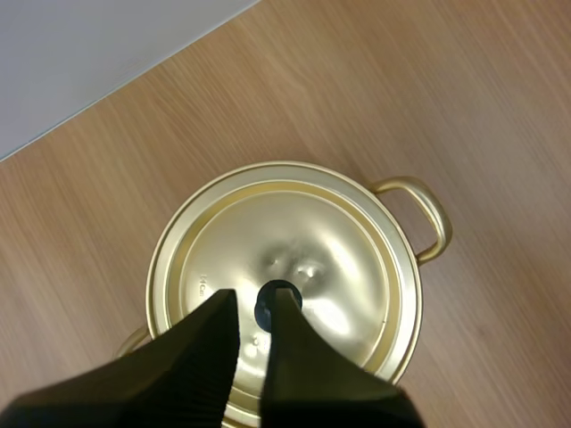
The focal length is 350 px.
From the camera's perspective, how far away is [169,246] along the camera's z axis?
223mm

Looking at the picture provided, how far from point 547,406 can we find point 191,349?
30.9 centimetres

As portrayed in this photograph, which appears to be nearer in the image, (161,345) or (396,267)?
(161,345)

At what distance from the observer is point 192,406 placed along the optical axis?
0.077 m

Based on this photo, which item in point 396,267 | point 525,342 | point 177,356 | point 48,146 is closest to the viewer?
point 177,356

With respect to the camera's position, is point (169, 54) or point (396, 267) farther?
point (169, 54)

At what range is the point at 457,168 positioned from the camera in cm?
27.6

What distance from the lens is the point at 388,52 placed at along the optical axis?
28.2cm

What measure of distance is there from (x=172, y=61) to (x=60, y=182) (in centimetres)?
14.4

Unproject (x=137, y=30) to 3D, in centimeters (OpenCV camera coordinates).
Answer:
(-11.4, -13.5, 25.4)

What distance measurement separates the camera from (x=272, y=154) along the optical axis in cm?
28.7

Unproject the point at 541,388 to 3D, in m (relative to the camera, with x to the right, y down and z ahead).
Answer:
(0.192, 0.135, 0.265)

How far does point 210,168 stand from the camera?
0.291 metres

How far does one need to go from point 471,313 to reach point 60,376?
0.348 m

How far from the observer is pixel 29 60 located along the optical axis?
26.4 centimetres

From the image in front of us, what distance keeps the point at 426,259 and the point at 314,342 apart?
5.71 inches

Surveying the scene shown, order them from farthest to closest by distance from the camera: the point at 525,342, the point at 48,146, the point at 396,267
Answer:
1. the point at 48,146
2. the point at 525,342
3. the point at 396,267

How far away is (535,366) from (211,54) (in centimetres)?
36.2

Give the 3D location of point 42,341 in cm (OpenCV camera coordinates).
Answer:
(-21.7, 11.2, 29.8)

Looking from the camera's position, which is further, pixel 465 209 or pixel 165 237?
pixel 465 209

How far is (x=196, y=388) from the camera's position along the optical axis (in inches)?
3.13

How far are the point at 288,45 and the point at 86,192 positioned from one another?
0.213 m

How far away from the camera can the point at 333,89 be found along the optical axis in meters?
0.284
